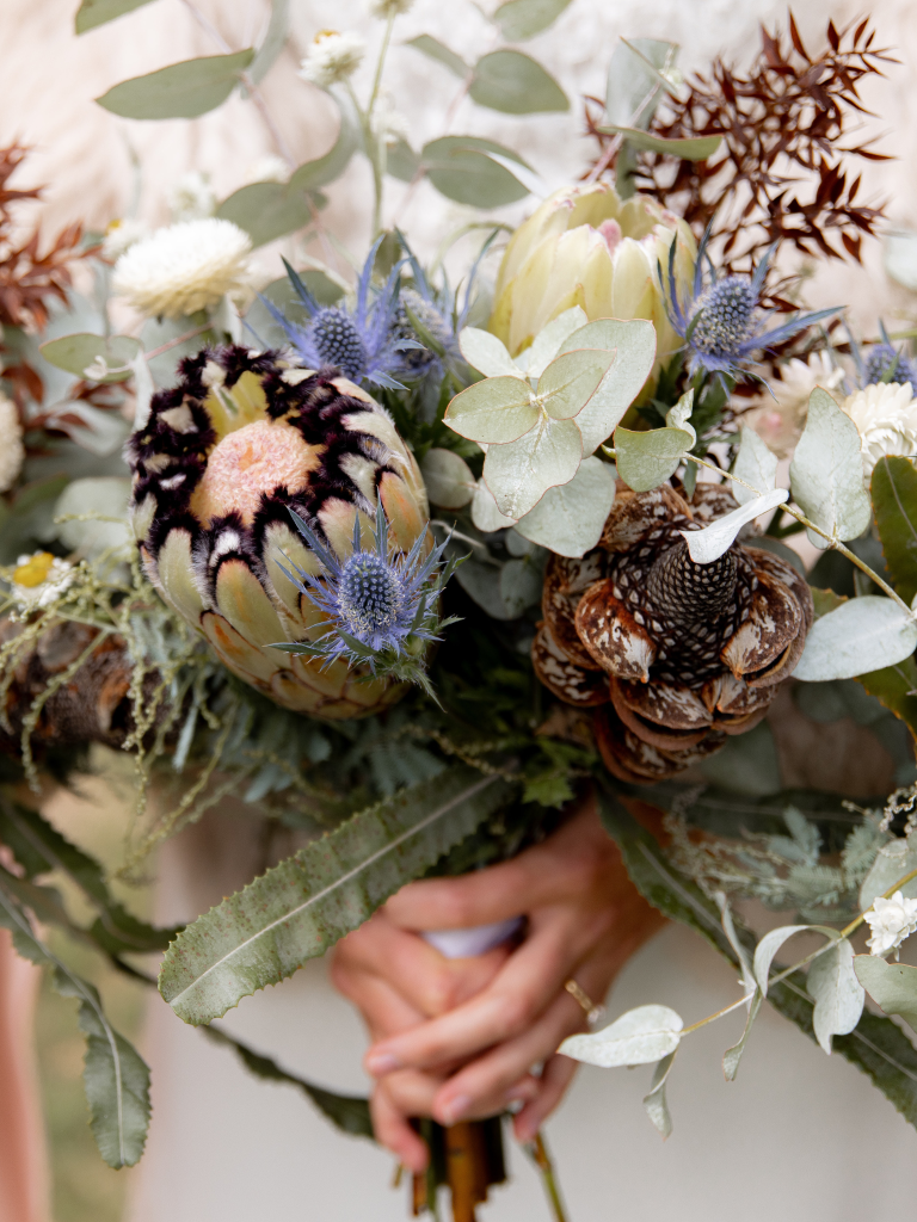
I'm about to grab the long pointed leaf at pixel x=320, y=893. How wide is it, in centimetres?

3.3 cm

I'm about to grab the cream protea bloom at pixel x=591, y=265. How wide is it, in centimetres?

6.5 cm

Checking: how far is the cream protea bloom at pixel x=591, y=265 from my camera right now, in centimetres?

35.2 cm

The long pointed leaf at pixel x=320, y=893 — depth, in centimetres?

40.2 cm

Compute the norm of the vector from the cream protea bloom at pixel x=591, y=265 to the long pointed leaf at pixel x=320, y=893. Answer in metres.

0.232 m

